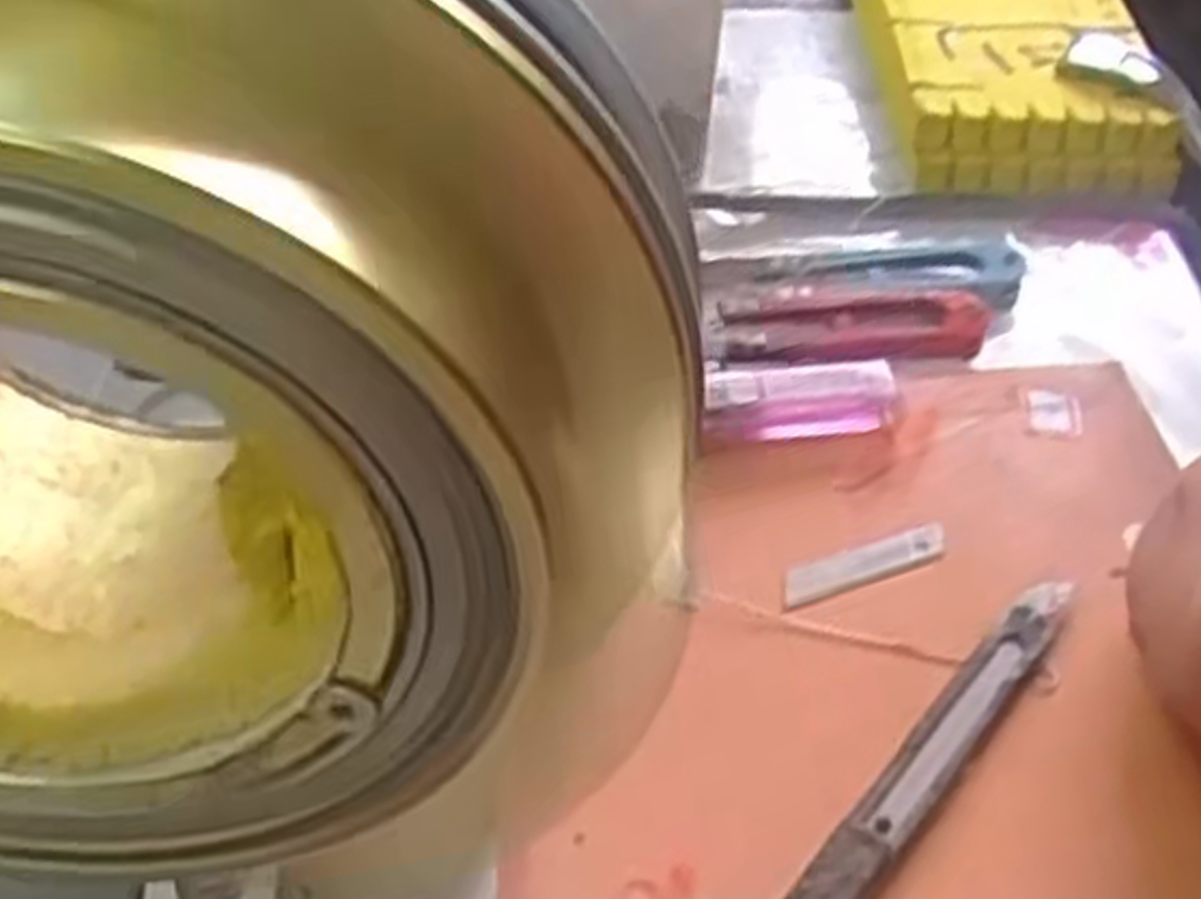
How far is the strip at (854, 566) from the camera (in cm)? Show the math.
Endpoints: (782, 592), (945, 537)
Physical size ≈ 3.7 cm
Apparent size = √((945 - 782)² + (592 - 537)²) = 172 px
Focal length ≈ 1560 px
Depth = focal length × physical size / apparent size = 1560 × 3.7 / 172 = 33.6 cm
